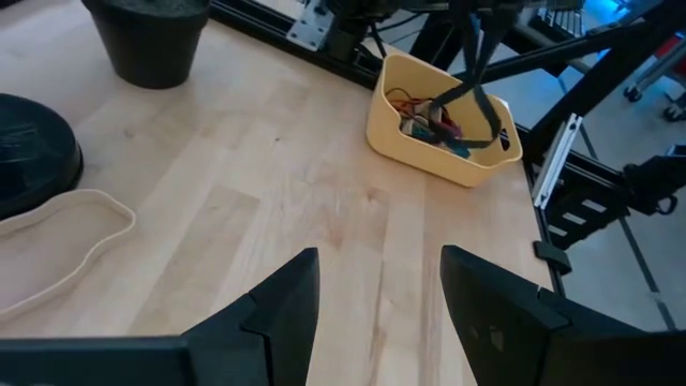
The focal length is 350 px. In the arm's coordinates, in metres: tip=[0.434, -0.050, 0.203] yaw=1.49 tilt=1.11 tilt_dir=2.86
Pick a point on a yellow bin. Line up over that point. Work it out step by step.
Yellow bin: at (408, 74)
Spot straight below the gripper: below the image
Offset right in the image ≈ 0.136 m
Offset up in the image ≈ 0.406 m
Image right, in the arm's axes = (cos(yaw), sin(yaw)) = (cos(1.49), sin(1.49)) = (0.081, 0.997)
Image up, in the arm's axes = (-sin(yaw), cos(yaw)) = (-0.997, 0.081)
Move = offset right × image right + offset up × image up = 0.136 × (0.081, 0.997) + 0.406 × (-0.997, 0.081) = (-0.394, 0.168) m
Goal = tip + move = (0.434, -0.050) + (-0.394, 0.168) = (0.040, 0.118) m
Distance to move = √((-0.394)² + 0.168²) = 0.428 m
Lined up already (within 0.02 m)? 0.428 ≥ 0.02, so no
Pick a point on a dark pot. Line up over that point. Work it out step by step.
Dark pot: at (151, 42)
Spot straight below the gripper: below the image
Offset right in the image ≈ -0.166 m
Offset up in the image ≈ 0.281 m
Image right, in the arm's axes = (cos(yaw), sin(yaw)) = (cos(1.49), sin(1.49)) = (0.081, 0.997)
Image up, in the arm's axes = (-sin(yaw), cos(yaw)) = (-0.997, 0.081)
Move = offset right × image right + offset up × image up = -0.166 × (0.081, 0.997) + 0.281 × (-0.997, 0.081) = (-0.294, -0.143) m
Goal = tip + move = (0.434, -0.050) + (-0.294, -0.143) = (0.140, -0.193) m
Distance to move = √((-0.294)² + (-0.143)²) = 0.327 m
Lined up already (within 0.02 m)? 0.327 ≥ 0.02, so no
